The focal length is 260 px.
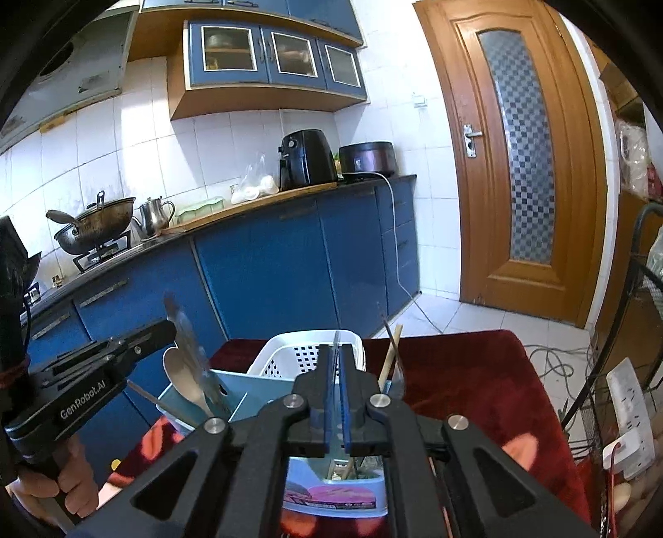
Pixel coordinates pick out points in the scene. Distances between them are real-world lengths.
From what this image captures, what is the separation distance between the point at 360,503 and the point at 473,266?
56.08 inches

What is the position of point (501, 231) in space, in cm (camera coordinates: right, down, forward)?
(89.2, -29.6, 110.2)

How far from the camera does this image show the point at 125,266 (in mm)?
473

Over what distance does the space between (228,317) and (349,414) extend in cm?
72.2

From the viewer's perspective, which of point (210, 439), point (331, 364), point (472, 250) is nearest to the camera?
point (210, 439)

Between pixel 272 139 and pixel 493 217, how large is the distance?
1.265 m

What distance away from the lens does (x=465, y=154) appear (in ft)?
3.458

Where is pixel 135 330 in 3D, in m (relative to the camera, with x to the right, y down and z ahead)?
(-0.134, 0.030, 0.133)

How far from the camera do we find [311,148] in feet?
3.362

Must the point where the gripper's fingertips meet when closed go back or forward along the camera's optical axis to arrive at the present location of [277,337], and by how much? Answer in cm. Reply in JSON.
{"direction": "forward", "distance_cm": 20.0}

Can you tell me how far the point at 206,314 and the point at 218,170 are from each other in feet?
2.540

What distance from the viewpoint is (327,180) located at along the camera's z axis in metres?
1.112

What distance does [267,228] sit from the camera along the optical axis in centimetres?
76.4

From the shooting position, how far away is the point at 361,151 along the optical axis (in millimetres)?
1203

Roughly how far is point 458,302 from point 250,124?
1599 mm

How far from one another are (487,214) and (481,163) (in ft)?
0.903

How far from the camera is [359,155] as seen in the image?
1.218 meters

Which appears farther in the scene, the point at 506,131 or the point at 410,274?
the point at 410,274

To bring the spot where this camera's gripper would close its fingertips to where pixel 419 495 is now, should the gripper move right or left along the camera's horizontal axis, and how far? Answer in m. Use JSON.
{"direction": "right", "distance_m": 0.018}

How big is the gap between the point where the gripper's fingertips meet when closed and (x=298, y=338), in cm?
21.0

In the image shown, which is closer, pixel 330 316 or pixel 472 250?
pixel 330 316

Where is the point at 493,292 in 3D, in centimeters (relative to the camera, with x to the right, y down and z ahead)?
(93.6, 3.2, 126.1)

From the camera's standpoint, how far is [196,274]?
2.048ft

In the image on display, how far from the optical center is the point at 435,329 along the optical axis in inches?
50.38

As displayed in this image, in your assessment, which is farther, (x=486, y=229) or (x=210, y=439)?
(x=486, y=229)

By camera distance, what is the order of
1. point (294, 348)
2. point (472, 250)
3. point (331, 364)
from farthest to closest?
1. point (472, 250)
2. point (294, 348)
3. point (331, 364)

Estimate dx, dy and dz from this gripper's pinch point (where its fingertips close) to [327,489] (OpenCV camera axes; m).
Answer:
(-0.004, 0.104, 0.006)
